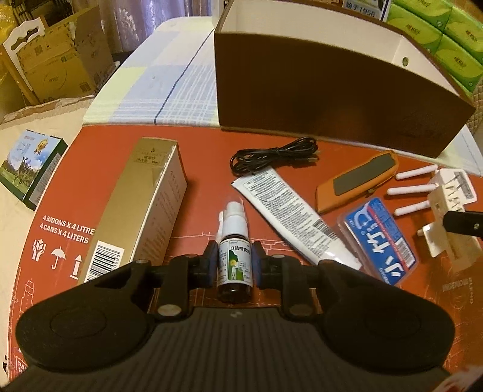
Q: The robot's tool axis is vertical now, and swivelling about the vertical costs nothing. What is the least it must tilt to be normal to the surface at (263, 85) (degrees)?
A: approx. 90 degrees
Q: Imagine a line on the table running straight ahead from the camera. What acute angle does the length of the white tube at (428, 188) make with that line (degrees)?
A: approx. 84 degrees
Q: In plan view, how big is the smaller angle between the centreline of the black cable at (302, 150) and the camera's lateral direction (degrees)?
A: approx. 13 degrees
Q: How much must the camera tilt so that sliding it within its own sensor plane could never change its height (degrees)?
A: approx. 28 degrees
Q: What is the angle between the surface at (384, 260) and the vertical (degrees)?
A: approx. 89 degrees
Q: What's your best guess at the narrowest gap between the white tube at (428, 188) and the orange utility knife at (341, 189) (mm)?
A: approx. 9 mm
